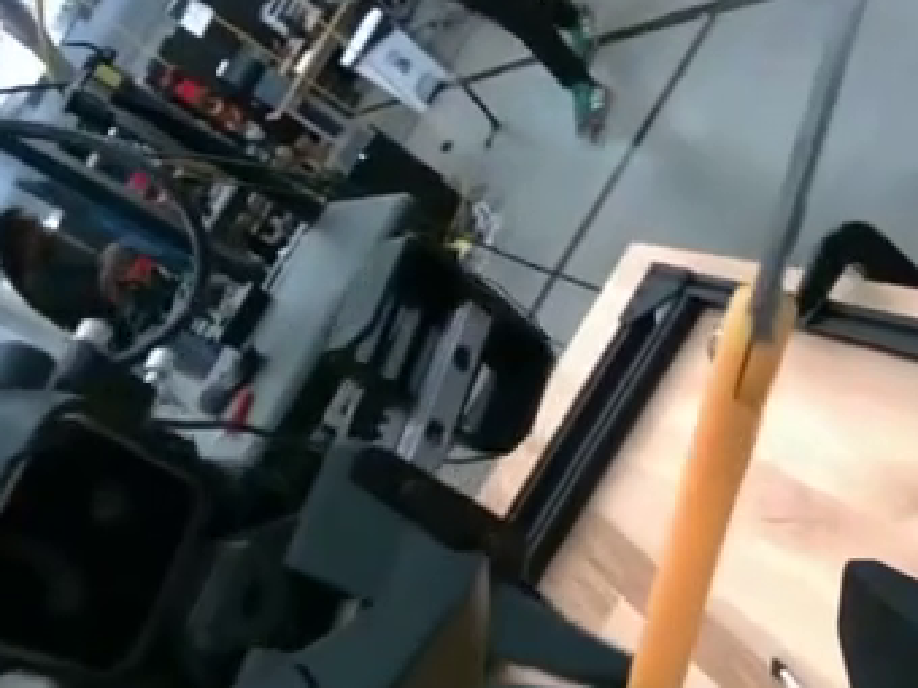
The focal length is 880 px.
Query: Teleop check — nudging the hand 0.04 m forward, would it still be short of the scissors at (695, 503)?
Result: nope
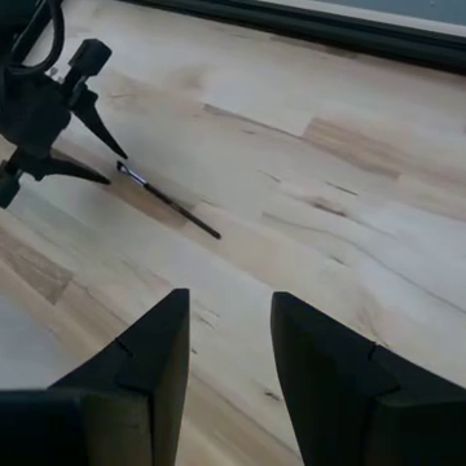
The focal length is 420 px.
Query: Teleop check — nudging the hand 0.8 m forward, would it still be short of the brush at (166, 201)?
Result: nope
